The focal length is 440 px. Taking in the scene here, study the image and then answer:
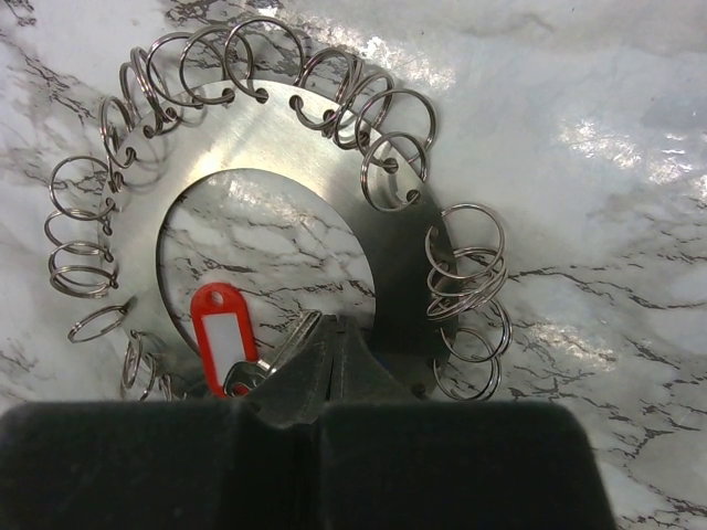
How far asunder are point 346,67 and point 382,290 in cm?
6.9

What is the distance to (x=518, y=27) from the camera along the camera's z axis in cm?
10.9

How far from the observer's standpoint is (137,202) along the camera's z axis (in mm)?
161

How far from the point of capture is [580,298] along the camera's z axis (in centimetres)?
12.7

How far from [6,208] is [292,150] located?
0.14 metres

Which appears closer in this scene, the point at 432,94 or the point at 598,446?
the point at 598,446

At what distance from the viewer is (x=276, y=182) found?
0.14m

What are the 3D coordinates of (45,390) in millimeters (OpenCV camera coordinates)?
(-156, 62, 215)

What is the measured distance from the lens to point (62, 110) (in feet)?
0.52

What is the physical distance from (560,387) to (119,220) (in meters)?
0.17

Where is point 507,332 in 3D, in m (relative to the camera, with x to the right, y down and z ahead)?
(0.048, 0.021, 0.137)

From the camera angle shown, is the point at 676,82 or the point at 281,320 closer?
the point at 676,82

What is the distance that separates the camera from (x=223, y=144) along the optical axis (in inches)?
5.62

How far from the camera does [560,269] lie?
126 millimetres

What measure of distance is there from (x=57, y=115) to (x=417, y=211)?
137mm

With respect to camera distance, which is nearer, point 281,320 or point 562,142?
point 562,142

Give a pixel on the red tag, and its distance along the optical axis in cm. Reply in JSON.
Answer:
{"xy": [222, 332], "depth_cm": 16.6}

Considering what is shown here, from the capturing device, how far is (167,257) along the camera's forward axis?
0.544 feet

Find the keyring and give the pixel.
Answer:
(277,145)
